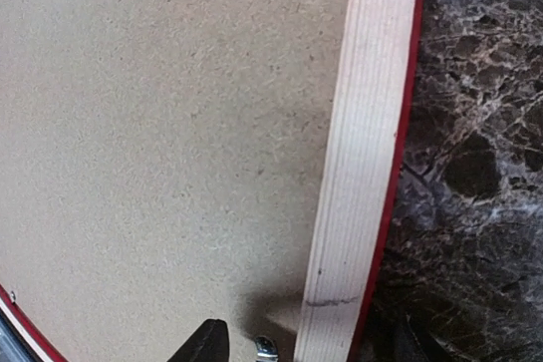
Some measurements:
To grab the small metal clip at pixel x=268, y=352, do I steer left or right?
left

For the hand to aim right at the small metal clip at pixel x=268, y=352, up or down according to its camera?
down

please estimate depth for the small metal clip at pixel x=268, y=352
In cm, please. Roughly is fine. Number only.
11

